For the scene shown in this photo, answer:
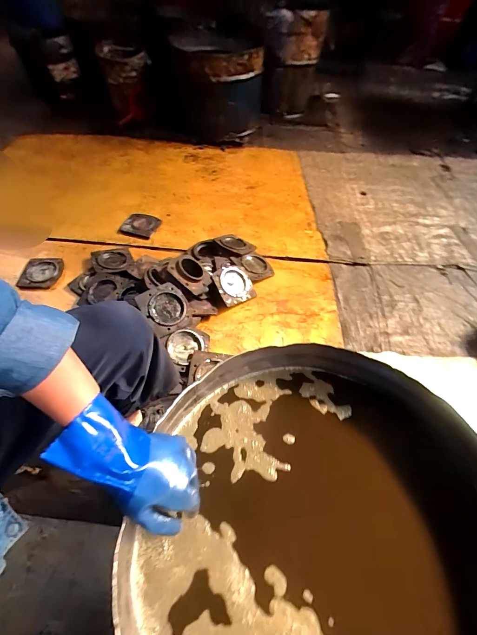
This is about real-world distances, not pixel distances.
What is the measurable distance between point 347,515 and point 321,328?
2.263ft

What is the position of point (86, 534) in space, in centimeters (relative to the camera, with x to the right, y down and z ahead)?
(-35.6, 50.7, 71.7)

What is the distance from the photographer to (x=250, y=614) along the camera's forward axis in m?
0.434

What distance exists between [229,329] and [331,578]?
770mm

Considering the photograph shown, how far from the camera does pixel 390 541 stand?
0.570m

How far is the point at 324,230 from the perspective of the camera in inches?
68.04

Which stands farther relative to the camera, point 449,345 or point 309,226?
point 309,226

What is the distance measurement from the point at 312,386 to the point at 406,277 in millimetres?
1076

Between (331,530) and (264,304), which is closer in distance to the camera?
(331,530)

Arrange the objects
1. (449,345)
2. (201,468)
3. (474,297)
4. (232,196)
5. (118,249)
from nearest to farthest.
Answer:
(201,468)
(449,345)
(474,297)
(118,249)
(232,196)

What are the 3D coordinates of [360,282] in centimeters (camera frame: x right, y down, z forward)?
(55.9, -15.9, 140.5)

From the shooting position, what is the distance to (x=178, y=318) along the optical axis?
1.071 m

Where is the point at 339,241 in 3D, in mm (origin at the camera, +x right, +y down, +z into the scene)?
(539, -408, 1636)

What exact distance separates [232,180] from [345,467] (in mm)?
2581

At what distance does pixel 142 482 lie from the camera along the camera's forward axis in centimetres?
39.2

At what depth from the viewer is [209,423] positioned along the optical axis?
600 millimetres

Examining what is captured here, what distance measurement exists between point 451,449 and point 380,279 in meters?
1.029

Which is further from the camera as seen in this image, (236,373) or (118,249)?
(118,249)

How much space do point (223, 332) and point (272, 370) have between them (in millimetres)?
515

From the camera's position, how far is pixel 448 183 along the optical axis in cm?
229.6

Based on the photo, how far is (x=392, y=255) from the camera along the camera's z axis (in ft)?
5.138

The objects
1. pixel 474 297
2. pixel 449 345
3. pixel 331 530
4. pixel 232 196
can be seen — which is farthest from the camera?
pixel 232 196

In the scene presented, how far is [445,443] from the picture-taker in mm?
540
